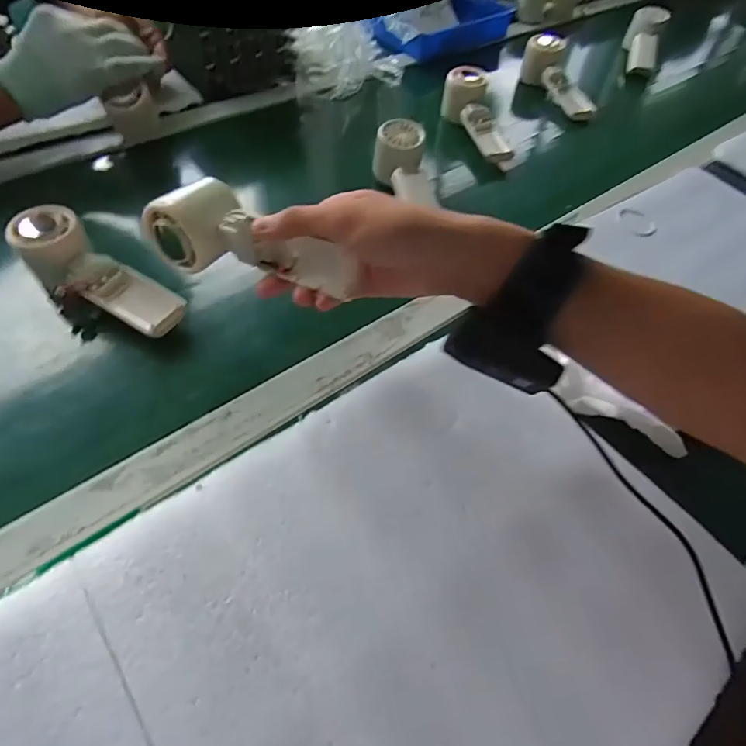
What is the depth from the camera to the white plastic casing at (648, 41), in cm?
81.9
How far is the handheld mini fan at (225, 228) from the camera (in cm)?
34.1
